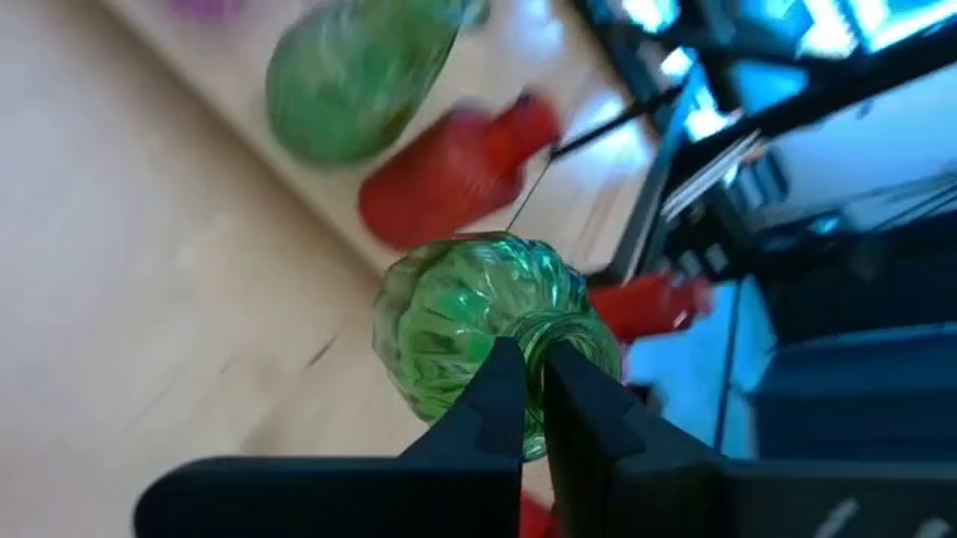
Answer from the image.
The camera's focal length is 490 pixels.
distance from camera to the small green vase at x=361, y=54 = 22 centimeters
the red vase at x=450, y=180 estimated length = 13 centimeters
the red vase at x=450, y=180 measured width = 6 centimeters
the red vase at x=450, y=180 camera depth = 26 centimeters
